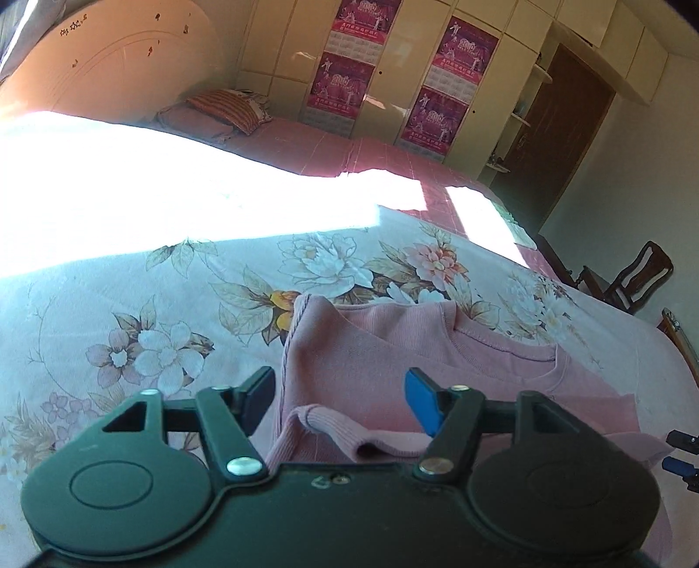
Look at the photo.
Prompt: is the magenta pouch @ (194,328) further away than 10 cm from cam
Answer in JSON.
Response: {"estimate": null}

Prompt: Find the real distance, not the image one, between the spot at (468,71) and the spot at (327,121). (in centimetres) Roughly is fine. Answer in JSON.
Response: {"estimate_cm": 114}

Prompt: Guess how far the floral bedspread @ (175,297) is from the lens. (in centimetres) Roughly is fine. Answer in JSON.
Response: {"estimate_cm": 25}

